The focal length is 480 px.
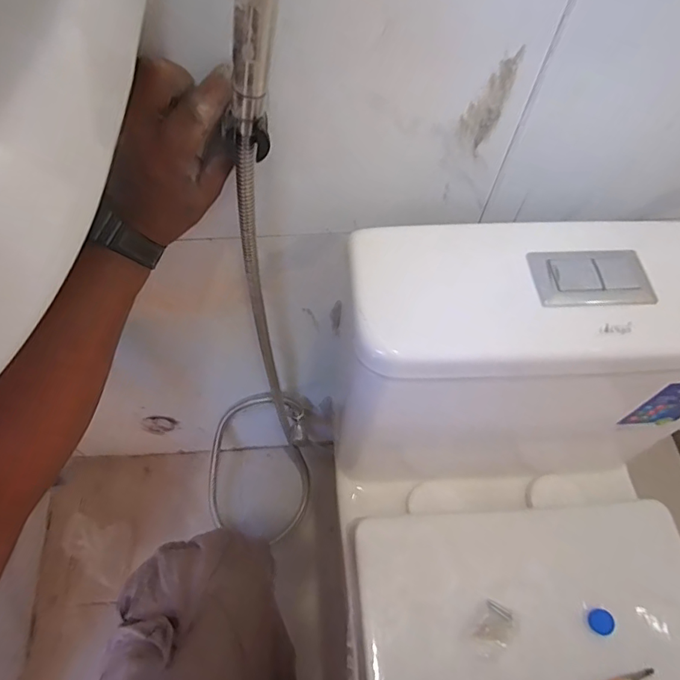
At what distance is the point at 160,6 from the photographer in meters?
0.29

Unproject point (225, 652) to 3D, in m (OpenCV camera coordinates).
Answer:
(-0.126, 0.343, 0.492)

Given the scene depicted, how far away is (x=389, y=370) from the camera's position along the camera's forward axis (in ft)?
1.12

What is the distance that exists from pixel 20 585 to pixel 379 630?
25.72 inches

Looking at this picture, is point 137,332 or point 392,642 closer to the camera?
point 392,642

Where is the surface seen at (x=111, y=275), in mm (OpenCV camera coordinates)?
(-165, -46, 340)

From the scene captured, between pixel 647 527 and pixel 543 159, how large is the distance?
38.2 centimetres

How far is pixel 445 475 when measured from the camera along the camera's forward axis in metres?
0.55

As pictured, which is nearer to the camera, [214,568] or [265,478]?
[214,568]

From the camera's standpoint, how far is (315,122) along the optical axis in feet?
1.23

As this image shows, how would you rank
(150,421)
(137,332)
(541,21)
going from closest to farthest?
(541,21) < (137,332) < (150,421)

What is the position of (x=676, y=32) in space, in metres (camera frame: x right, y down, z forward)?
(0.228, -0.208, 0.349)

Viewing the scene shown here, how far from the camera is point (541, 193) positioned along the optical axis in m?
0.45

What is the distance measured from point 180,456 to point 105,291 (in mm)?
656

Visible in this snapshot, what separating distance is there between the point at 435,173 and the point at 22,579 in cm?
86.9

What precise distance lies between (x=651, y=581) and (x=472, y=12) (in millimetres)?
520

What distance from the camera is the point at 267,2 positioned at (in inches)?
10.00

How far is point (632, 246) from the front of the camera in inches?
14.84

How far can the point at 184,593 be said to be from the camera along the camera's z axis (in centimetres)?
52.2

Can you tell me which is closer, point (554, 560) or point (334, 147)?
point (334, 147)

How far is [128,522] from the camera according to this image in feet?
2.72

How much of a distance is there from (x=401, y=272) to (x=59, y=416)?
10.35 inches

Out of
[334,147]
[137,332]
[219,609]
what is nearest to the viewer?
[334,147]
